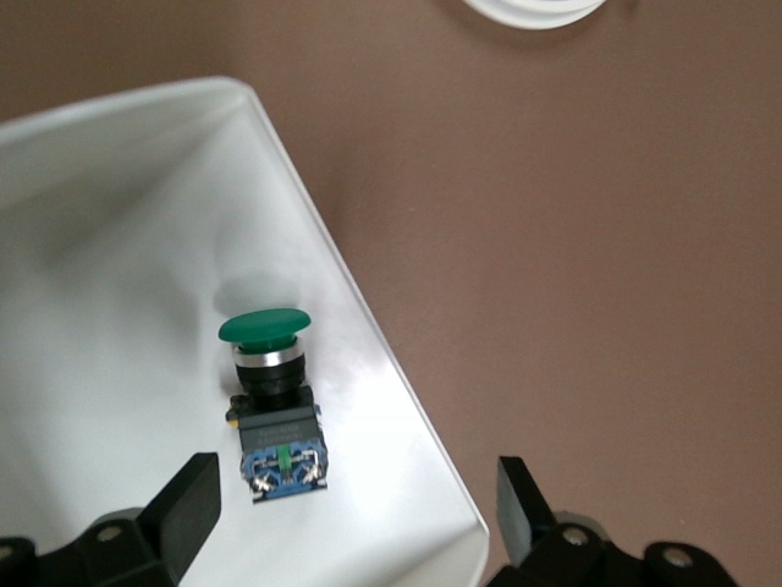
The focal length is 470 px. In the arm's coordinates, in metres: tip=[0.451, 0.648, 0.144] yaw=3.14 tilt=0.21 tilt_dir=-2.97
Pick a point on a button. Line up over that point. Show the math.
Button: at (271, 391)
Where the gripper would land: (333, 385)
Error right in the picture ≈ -0.033 m
Error up in the picture ≈ 0.010 m
Picture right, in the arm's axes = (cos(yaw), sin(yaw)) = (cos(3.14), sin(3.14)) = (-1.000, 0.002)
Picture up, in the arm's axes = (-sin(yaw), cos(yaw)) = (-0.002, -1.000)
Move = error right × picture right + error up × picture up = -0.033 × (-1.000, 0.002) + 0.010 × (-0.002, -1.000) = (0.033, -0.010) m
New position = tip + move = (0.451, 0.648) + (0.033, -0.010) = (0.484, 0.638) m
Distance to move = √(0.033² + (-0.010)²) = 0.034 m
Lined up before moving (within 0.02 m)? 0.034 ≥ 0.02, so no
